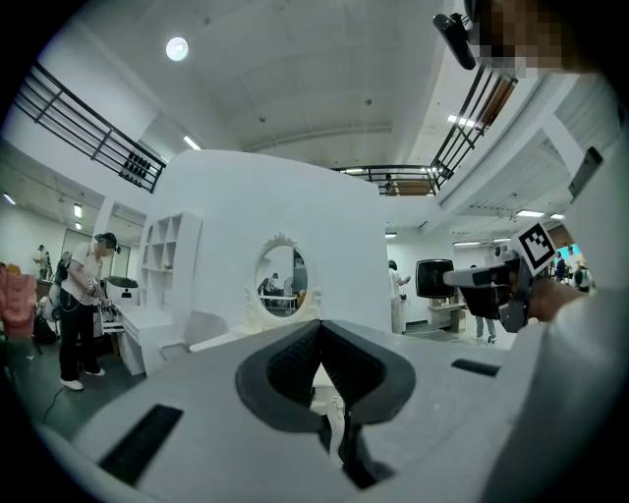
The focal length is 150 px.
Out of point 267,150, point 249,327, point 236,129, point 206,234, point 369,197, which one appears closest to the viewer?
point 249,327

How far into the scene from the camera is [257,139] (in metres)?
4.45

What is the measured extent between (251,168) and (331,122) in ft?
13.76

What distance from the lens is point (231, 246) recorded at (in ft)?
4.32

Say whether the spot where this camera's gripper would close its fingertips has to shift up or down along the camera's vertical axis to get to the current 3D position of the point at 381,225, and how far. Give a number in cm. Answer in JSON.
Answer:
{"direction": "up", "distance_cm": 24.1}

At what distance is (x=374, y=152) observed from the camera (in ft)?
15.92

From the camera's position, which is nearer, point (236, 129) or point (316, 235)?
point (316, 235)

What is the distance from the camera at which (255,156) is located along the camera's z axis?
1569mm

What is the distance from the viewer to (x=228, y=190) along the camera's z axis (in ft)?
4.95

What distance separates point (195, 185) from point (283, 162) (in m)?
1.42

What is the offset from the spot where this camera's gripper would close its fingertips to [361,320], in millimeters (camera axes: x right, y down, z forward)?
(314, 463, 871)

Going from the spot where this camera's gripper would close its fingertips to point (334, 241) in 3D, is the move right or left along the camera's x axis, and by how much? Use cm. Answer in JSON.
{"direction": "right", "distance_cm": 13.5}

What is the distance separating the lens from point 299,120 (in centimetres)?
385.3

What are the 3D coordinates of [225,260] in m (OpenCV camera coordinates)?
(-0.870, 0.114, 1.297)

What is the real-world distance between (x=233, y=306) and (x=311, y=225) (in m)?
0.99

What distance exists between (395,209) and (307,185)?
2443 mm

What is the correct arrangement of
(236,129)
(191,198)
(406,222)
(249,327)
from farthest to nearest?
(236,129) → (406,222) → (191,198) → (249,327)

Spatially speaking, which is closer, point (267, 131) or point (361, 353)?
point (361, 353)

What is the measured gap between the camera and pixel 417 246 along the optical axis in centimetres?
354.3

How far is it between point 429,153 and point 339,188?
16.878ft

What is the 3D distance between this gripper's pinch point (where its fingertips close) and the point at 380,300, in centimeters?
104.4

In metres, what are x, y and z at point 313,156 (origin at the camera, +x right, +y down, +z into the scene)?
(-0.123, -3.572, 5.199)

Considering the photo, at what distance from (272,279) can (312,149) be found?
17.761ft

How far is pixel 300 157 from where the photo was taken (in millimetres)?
5239

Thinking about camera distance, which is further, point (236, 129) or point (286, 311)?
point (236, 129)

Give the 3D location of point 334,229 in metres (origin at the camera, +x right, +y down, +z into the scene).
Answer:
(0.146, -0.156, 1.165)

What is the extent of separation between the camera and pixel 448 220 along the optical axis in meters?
2.78
